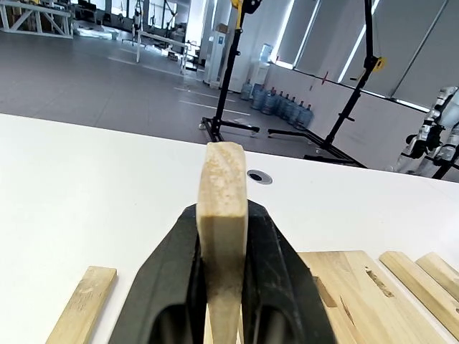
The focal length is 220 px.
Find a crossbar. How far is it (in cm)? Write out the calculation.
Position in the image: (223, 194)
Edges: (199, 242), (246, 242)
Apparent span = 246 - 199 = 47 px
Physical span: about 1.3 cm
Distance from the camera = focal length * physical span / apparent span = 220 * 1.3 / 47 = 6.1 cm
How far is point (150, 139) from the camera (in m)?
0.48
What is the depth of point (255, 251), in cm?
6.2
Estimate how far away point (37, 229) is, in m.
0.23
